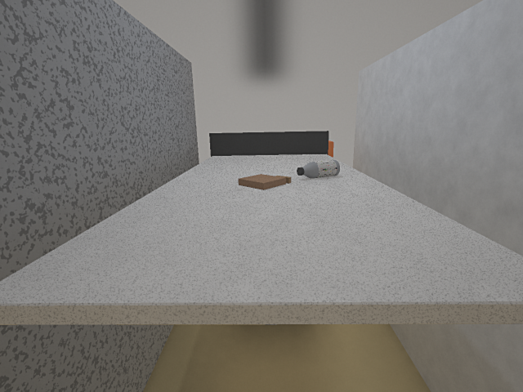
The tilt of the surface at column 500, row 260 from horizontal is 0 degrees.
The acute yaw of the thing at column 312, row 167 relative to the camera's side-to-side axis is 25 degrees.
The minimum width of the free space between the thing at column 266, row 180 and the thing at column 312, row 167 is 8.3cm.
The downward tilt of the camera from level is 15 degrees.
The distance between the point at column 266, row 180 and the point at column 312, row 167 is 20.3cm.
